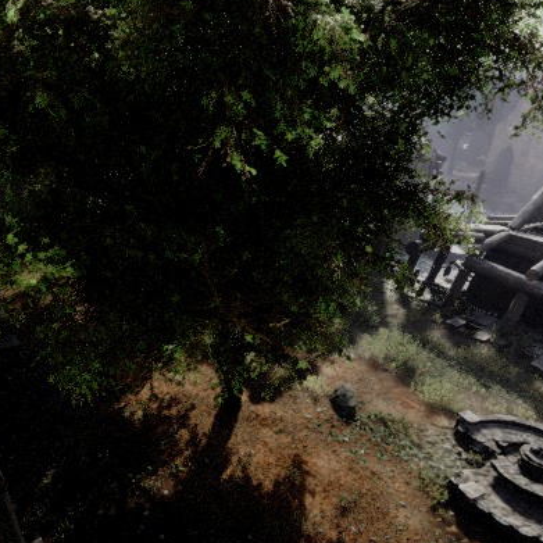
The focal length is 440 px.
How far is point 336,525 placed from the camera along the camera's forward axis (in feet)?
26.8

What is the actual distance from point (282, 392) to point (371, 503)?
3979 millimetres

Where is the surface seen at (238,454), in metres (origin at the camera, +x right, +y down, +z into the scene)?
(-0.76, 4.23, 9.60)

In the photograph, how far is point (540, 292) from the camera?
15.2m

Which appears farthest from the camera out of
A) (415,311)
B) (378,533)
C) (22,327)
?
(415,311)

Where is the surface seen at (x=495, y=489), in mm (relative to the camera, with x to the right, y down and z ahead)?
(4874, 4800, 9293)

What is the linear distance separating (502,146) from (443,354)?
3965cm

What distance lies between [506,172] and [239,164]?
182 feet

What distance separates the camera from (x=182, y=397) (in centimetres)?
1120

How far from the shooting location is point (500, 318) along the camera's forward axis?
58.3 ft

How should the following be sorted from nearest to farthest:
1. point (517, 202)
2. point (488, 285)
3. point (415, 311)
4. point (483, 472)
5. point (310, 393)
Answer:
point (483, 472), point (310, 393), point (415, 311), point (488, 285), point (517, 202)

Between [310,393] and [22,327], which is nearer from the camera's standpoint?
[310,393]

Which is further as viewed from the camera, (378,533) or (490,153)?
(490,153)

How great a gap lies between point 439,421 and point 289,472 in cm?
490

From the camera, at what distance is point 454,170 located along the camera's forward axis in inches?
2212

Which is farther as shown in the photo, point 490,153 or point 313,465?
point 490,153

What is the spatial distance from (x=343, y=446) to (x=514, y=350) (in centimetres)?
867

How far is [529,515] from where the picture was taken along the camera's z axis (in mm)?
8673

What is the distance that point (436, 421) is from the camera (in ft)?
38.6

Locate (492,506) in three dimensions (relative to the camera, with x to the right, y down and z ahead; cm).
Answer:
(451, 483, 865)

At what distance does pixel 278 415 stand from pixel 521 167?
45031 millimetres

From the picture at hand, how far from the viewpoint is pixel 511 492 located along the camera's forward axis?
9269 mm

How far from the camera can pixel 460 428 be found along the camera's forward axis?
11183 millimetres
